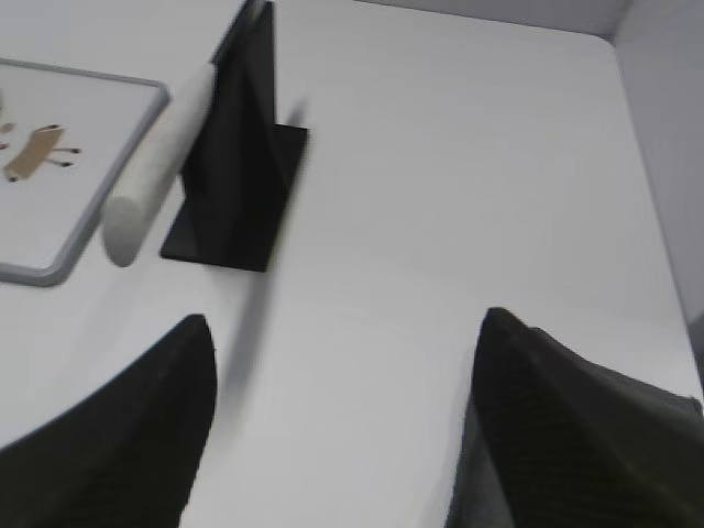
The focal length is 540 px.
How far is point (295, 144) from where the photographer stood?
0.465 m

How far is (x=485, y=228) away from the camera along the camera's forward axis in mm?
426

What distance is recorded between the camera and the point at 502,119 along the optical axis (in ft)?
1.673

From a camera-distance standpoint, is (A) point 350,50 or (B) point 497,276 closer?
(B) point 497,276

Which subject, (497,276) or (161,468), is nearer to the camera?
(161,468)

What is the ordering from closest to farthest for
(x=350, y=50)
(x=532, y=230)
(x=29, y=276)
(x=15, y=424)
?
(x=15, y=424), (x=29, y=276), (x=532, y=230), (x=350, y=50)

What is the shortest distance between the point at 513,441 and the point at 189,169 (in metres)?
0.259

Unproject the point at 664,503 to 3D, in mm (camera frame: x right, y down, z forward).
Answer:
(35, 30, 62)

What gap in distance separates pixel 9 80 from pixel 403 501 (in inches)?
18.82

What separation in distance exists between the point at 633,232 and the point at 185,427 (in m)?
0.421

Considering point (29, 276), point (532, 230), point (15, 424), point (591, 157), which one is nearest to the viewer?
point (15, 424)

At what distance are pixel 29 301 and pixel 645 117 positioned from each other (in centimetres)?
52.8

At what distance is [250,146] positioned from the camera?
38.9 centimetres

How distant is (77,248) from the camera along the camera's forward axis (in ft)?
1.262

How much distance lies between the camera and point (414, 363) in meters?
0.351

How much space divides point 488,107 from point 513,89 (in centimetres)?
4.2

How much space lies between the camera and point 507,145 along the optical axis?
48.8cm

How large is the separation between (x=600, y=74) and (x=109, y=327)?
52.0 cm

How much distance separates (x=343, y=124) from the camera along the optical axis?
1.612 feet

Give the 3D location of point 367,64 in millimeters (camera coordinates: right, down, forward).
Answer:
(14, -182, 550)

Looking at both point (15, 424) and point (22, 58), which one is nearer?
point (15, 424)

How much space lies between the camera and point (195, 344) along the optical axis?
10.7 cm

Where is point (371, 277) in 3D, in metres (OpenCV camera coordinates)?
(0.012, 0.025, 0.390)
